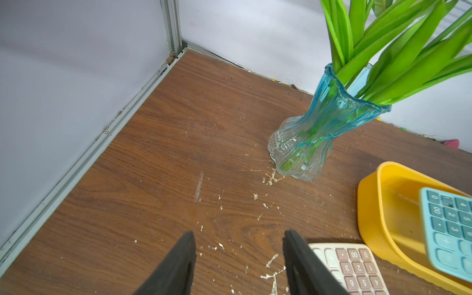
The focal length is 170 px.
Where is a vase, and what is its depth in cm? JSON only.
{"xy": [300, 143], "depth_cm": 27.3}
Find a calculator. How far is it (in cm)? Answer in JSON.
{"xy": [348, 259], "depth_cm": 26.3}
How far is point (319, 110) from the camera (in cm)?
21.7
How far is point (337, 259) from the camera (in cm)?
26.1
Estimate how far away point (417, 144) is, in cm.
45.0
